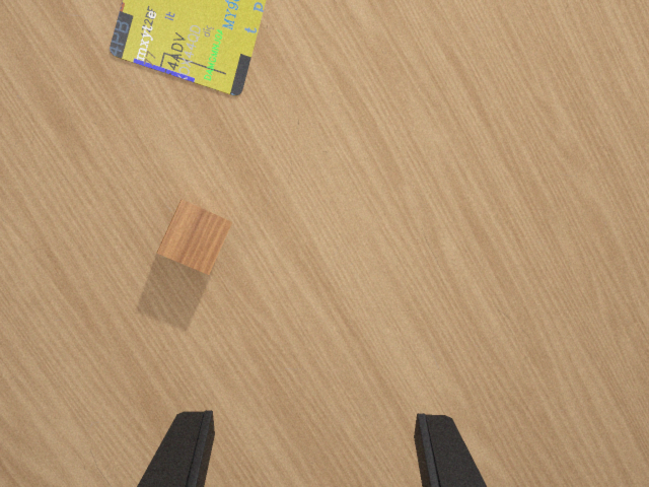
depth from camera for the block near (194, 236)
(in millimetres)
230 millimetres
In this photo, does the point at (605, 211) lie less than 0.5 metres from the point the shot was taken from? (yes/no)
yes
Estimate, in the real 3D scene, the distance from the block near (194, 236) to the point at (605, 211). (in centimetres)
20.9 centimetres
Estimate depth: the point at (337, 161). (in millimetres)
261 millimetres
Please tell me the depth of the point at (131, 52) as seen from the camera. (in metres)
0.234 metres
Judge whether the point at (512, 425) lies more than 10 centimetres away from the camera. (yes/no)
yes
